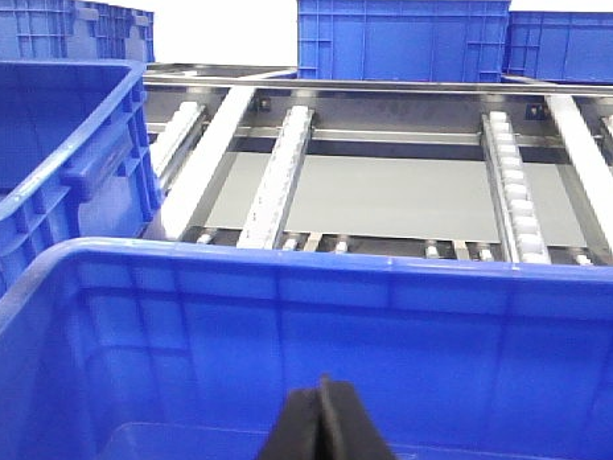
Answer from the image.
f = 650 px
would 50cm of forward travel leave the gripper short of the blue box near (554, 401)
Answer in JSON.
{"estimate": false}
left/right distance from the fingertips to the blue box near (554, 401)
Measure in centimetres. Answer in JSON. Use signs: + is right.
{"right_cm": 15.6}
